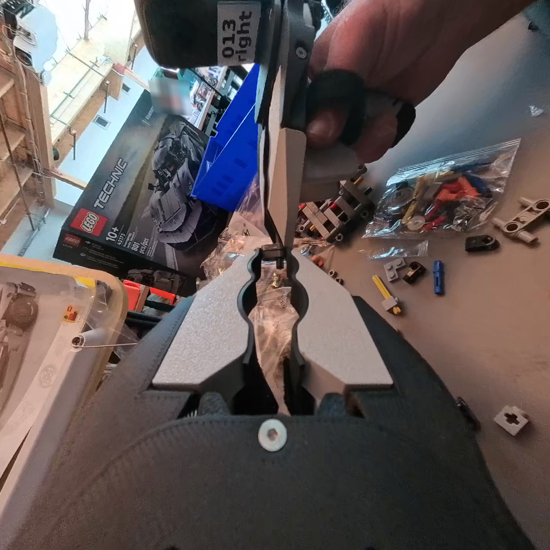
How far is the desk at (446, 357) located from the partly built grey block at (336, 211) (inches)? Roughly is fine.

6

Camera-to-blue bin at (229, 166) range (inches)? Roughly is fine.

17

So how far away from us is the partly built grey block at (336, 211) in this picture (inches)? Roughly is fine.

10

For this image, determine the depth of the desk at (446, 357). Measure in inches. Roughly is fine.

6

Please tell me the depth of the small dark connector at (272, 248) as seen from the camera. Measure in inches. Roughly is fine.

6

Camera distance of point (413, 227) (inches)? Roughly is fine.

7

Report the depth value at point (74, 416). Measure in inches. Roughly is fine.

9

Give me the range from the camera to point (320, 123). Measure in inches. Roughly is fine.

5

